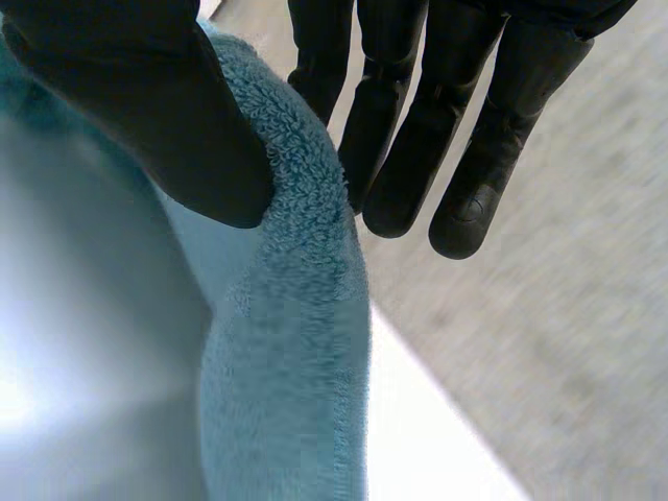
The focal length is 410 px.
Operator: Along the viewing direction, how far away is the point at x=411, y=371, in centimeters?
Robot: ~61 cm
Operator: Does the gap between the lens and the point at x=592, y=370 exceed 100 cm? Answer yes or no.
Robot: no
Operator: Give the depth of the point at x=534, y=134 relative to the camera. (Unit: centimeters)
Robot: ~59 cm
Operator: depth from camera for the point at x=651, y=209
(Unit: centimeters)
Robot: ~52 cm
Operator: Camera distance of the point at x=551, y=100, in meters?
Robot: ~0.58 m
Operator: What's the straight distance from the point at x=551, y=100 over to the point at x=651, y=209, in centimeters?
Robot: ~20 cm
